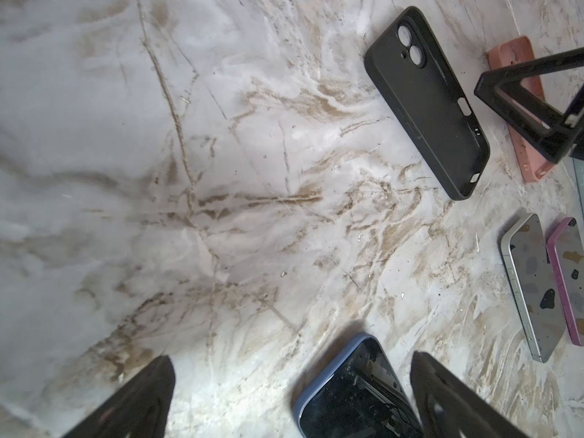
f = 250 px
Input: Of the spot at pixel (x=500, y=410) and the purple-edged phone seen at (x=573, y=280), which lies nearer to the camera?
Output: Pretty sure it's the spot at pixel (x=500, y=410).
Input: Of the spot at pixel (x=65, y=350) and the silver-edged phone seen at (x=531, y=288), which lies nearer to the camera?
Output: Pretty sure it's the spot at pixel (x=65, y=350).
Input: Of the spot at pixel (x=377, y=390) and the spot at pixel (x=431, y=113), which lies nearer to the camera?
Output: Pretty sure it's the spot at pixel (x=377, y=390).
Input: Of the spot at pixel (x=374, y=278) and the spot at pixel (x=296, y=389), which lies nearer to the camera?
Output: Pretty sure it's the spot at pixel (x=296, y=389).
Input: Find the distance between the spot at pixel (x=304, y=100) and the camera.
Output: I'd say 16.9 centimetres.
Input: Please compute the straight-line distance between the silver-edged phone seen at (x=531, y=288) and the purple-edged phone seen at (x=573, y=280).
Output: Somewhere around 10.4 centimetres.
